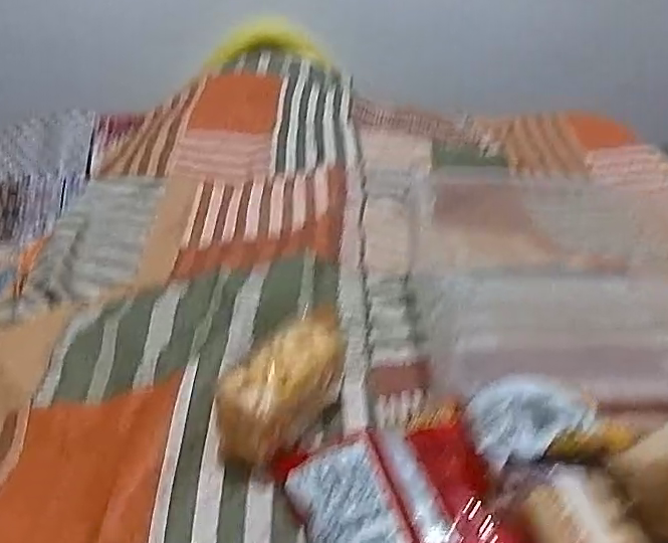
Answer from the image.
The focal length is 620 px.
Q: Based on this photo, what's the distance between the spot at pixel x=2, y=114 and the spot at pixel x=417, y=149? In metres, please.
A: Close to 1.372 m.
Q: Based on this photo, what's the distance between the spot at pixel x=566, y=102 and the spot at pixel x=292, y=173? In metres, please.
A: Close to 1.345 m.
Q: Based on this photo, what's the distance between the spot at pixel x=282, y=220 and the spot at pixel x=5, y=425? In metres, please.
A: Close to 0.361 m.
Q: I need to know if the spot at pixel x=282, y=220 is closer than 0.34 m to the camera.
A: no
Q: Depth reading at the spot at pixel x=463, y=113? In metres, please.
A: Estimated at 1.741 m.
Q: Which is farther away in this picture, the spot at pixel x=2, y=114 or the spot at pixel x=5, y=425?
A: That's the spot at pixel x=2, y=114.
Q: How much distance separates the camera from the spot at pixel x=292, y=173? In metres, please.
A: 0.693 m.
